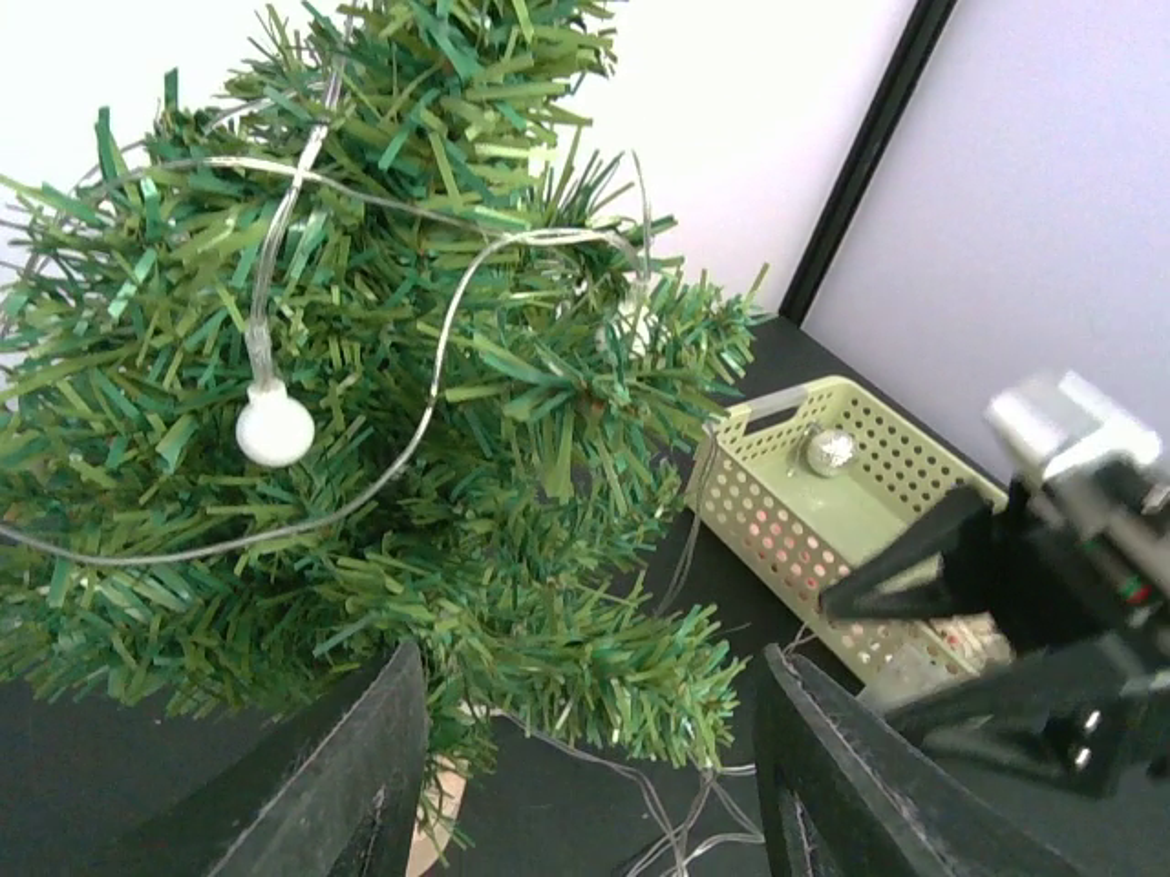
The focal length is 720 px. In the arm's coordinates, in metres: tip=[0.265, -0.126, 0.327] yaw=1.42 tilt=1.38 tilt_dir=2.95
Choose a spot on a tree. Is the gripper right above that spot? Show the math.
Tree: at (567, 437)
Where the gripper would land: below the image
Error right in the image ≈ -0.005 m
Error up in the image ≈ 0.055 m
Image right, in the arm's axes = (cos(yaw), sin(yaw)) = (cos(1.42), sin(1.42)) = (0.150, 0.989)
Image up, in the arm's axes = (-sin(yaw), cos(yaw)) = (-0.989, 0.150)
Move = error right · image right + error up · image up = -0.005 · (0.150, 0.989) + 0.055 · (-0.989, 0.150) = (-0.055, 0.003) m
Target = tip + move = (0.265, -0.126) + (-0.055, 0.003) = (0.210, -0.123) m
Length of the move = √((-0.055)² + 0.003²) = 0.055 m
Lined up (within 0.02 m)? 0.055 ≥ 0.02, so no
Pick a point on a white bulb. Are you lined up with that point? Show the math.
White bulb: at (275, 428)
Where the gripper would land: below the image
Error right in the image ≈ -0.064 m
Error up in the image ≈ 0.063 m
Image right, in the arm's axes = (cos(yaw), sin(yaw)) = (cos(1.42), sin(1.42)) = (0.150, 0.989)
Image up, in the arm's axes = (-sin(yaw), cos(yaw)) = (-0.989, 0.150)
Move = error right · image right + error up · image up = -0.064 · (0.150, 0.989) + 0.063 · (-0.989, 0.150) = (-0.072, -0.054) m
Target = tip + move = (0.265, -0.126) + (-0.072, -0.054) = (0.193, -0.180) m
Length of the move = √((-0.072)² + (-0.054)²) = 0.090 m
Lined up (within 0.02 m)? 0.090 ≥ 0.02, so no
